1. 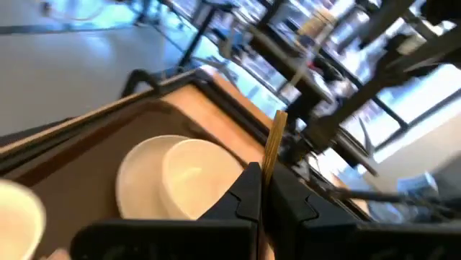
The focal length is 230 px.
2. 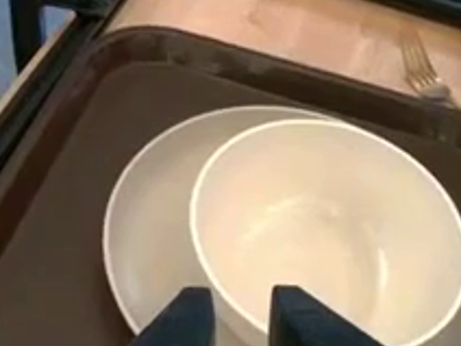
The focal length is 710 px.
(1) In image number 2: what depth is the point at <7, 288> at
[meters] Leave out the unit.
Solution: 0.411
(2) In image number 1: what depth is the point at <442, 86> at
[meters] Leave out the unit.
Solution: 2.676
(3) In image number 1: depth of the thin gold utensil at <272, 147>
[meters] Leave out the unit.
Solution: 0.095
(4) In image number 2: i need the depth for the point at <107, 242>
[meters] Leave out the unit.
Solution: 0.412
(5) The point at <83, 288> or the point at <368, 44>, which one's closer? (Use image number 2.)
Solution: point at <83, 288>
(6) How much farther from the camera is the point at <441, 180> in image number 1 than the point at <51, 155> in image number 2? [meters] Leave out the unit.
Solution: 2.038
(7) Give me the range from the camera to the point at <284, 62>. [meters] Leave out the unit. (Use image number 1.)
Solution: 0.909
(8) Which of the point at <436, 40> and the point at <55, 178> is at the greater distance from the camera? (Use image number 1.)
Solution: point at <436, 40>
